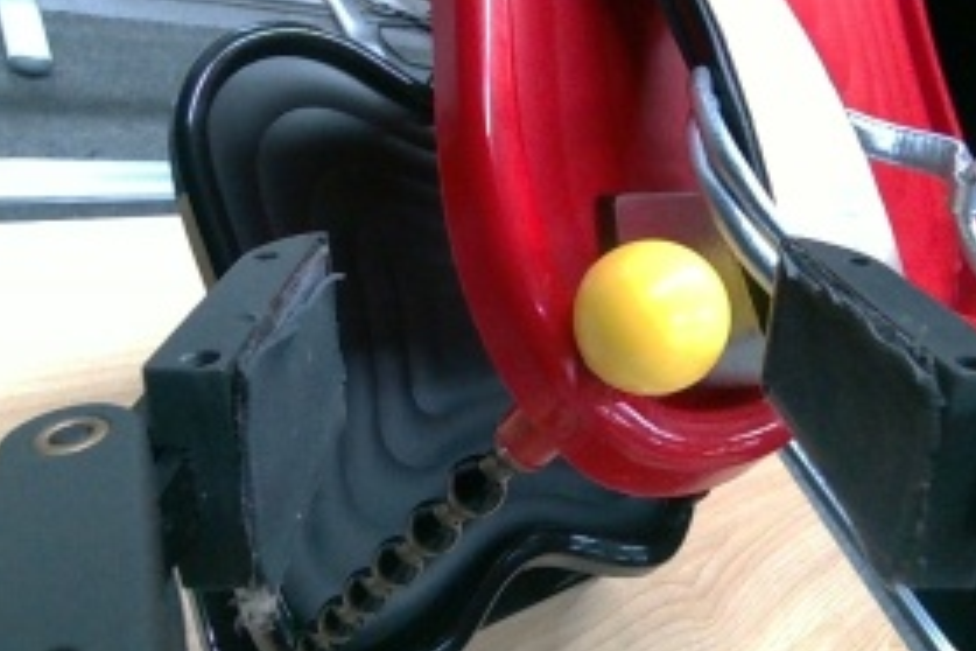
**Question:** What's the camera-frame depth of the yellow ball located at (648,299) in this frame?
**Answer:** Roughly 14.6 centimetres.

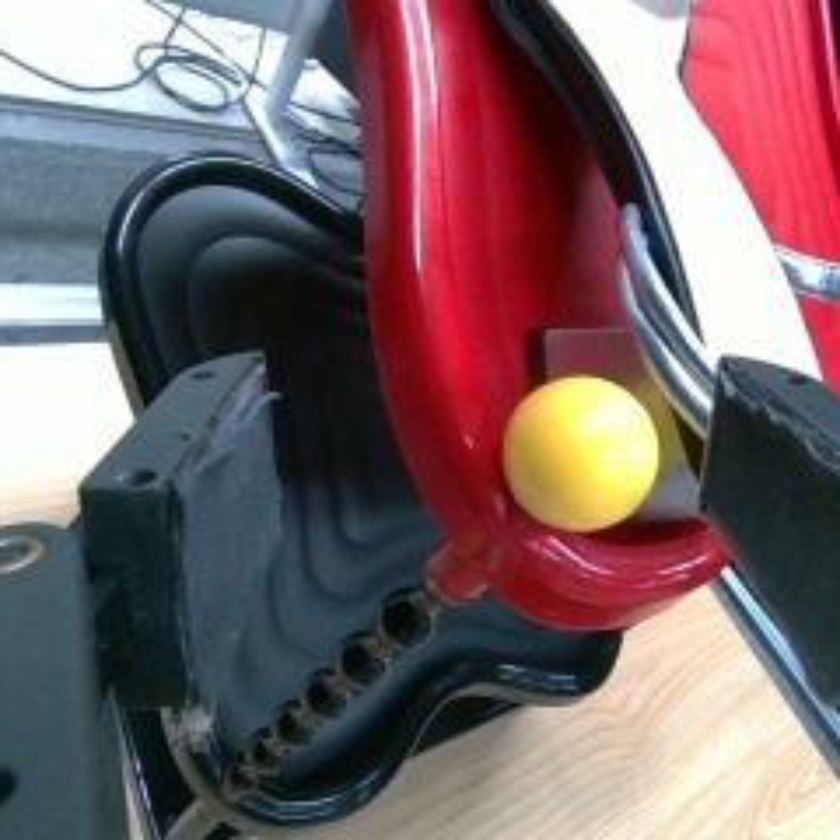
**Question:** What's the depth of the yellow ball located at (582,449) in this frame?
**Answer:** Roughly 14.6 centimetres.

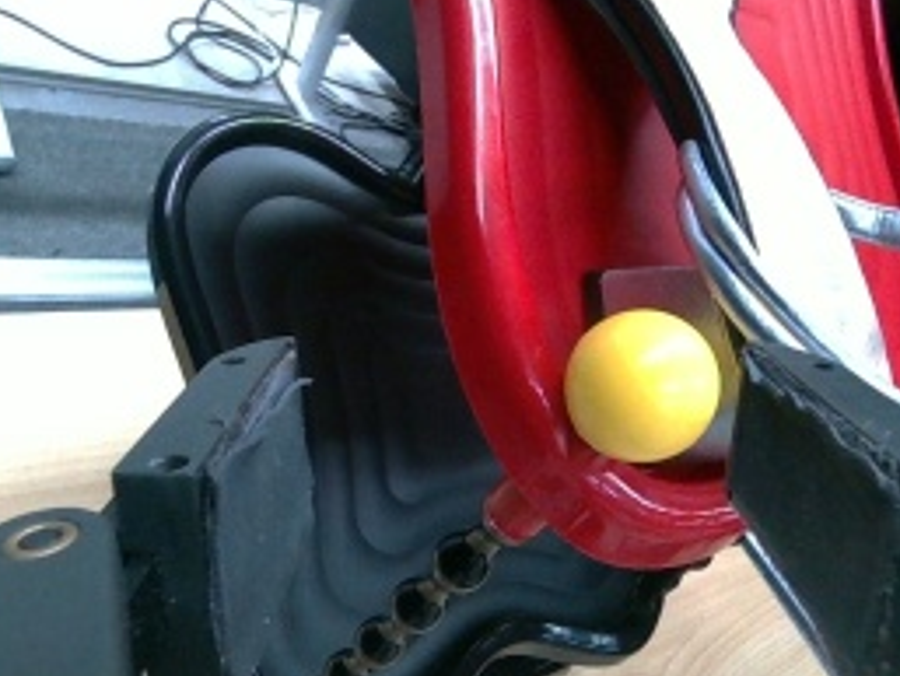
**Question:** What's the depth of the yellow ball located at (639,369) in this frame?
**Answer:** Roughly 14.8 centimetres.

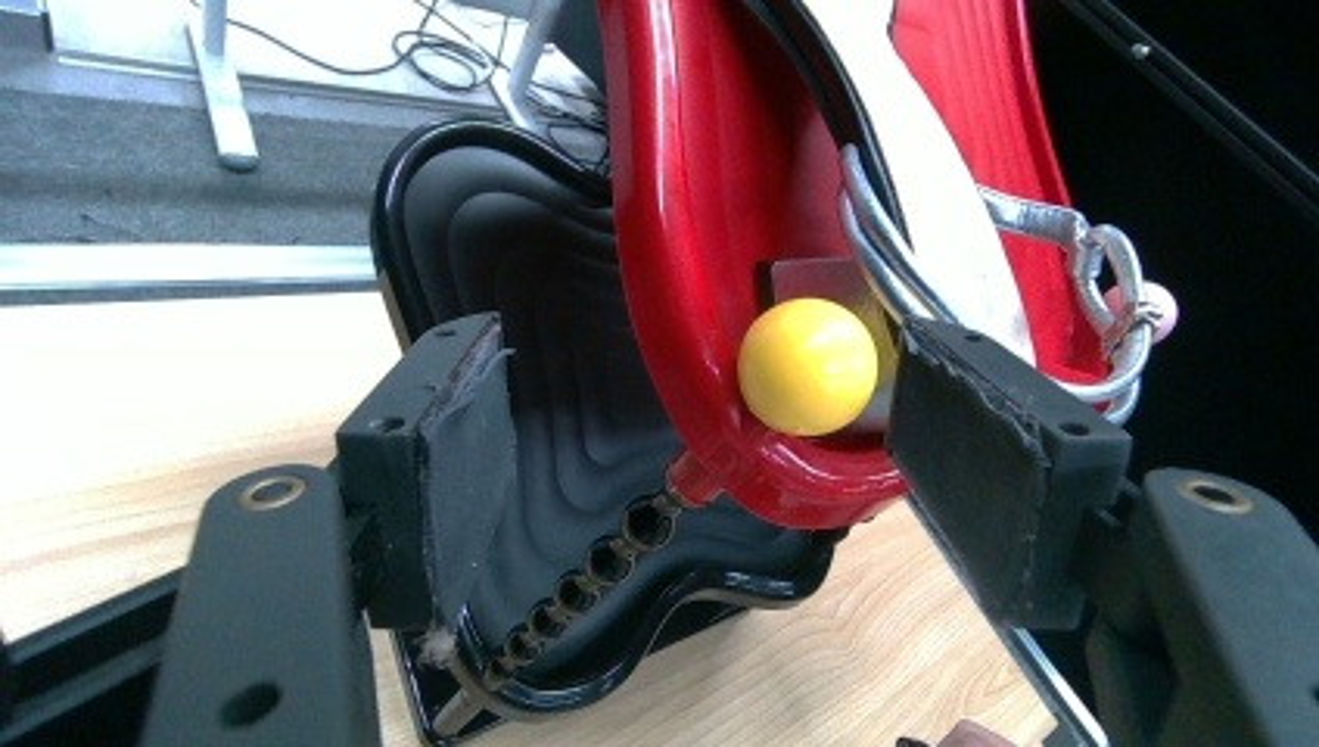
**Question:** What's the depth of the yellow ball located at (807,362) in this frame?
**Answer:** Roughly 14.6 centimetres.

